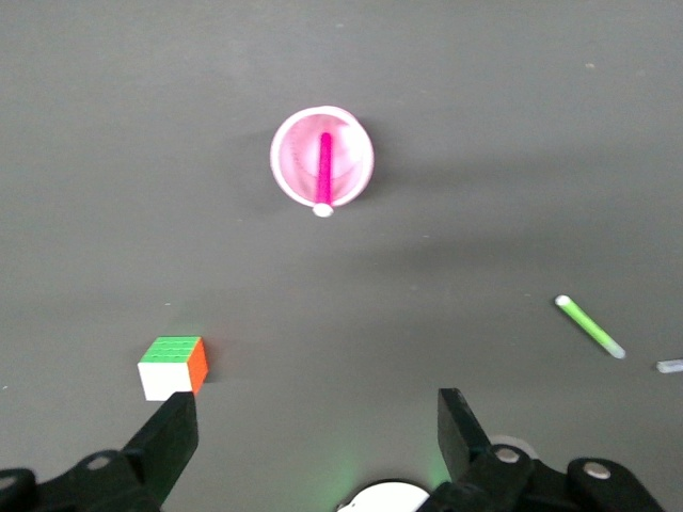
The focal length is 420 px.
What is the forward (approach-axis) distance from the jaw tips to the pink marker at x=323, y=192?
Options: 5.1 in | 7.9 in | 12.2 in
7.9 in
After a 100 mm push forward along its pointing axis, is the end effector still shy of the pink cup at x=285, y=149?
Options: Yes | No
Yes
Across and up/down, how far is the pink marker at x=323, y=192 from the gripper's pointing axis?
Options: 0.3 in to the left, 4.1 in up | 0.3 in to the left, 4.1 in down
0.3 in to the left, 4.1 in up
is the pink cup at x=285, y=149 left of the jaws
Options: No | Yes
Yes
